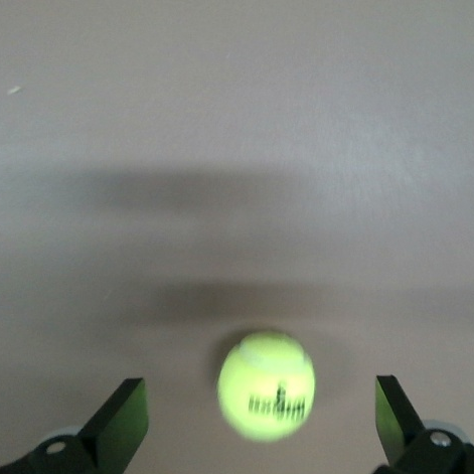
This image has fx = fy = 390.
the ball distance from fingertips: 0.094 meters
